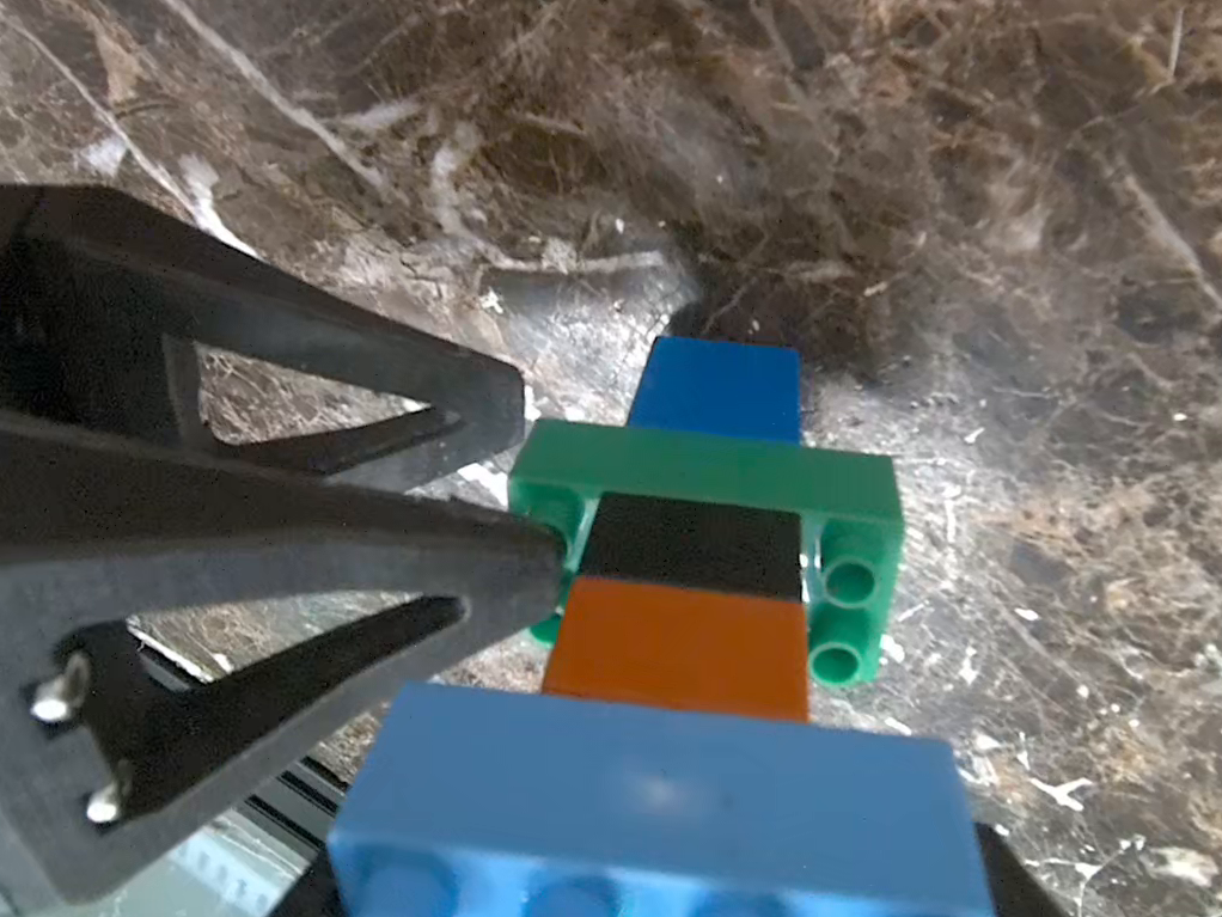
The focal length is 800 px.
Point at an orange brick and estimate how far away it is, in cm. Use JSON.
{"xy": [657, 646], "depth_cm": 10.2}
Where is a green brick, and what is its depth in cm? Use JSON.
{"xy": [578, 462], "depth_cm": 13.4}
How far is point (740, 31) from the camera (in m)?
0.151
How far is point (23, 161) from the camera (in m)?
0.219
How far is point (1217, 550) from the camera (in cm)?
16.6
